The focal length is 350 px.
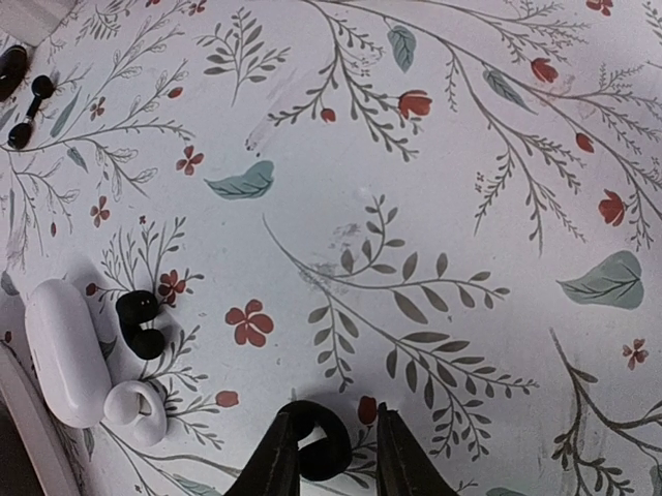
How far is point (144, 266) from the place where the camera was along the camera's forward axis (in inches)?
5.03

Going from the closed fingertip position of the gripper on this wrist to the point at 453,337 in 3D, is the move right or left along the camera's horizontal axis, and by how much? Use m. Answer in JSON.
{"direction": "right", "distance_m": 0.035}

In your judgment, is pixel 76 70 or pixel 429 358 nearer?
pixel 429 358

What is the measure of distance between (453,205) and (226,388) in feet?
0.321

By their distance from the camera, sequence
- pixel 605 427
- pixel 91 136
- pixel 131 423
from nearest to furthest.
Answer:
pixel 605 427
pixel 131 423
pixel 91 136

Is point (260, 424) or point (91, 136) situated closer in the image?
point (260, 424)

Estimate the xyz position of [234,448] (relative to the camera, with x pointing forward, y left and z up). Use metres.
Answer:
(0.109, 0.035, -0.073)

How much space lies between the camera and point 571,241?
0.094 m

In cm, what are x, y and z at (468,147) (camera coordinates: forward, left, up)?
(10.6, -4.4, 3.2)

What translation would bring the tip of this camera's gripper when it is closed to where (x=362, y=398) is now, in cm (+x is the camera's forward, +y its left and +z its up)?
(0.9, -0.8, 0.5)

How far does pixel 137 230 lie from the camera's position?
13.1 cm

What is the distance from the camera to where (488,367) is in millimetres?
95

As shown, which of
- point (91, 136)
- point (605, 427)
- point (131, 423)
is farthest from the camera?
point (91, 136)

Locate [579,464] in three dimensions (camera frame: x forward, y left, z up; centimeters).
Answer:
(8.2, -8.3, -7.3)

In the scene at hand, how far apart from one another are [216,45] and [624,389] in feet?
0.692

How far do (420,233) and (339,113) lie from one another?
0.166 feet

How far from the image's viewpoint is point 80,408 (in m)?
0.105

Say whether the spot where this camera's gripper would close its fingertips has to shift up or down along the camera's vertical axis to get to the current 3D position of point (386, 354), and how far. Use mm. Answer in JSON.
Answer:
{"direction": "up", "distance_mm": 19}

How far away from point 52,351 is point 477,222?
16.6 cm

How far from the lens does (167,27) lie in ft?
0.488

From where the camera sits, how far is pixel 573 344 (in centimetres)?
9.0

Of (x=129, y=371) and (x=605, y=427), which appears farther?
(x=129, y=371)

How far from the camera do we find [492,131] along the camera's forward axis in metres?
0.105

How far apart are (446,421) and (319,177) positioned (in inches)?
3.50

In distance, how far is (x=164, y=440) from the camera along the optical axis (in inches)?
4.56

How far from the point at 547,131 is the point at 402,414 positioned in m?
0.105

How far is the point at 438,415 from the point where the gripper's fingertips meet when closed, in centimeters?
3.1
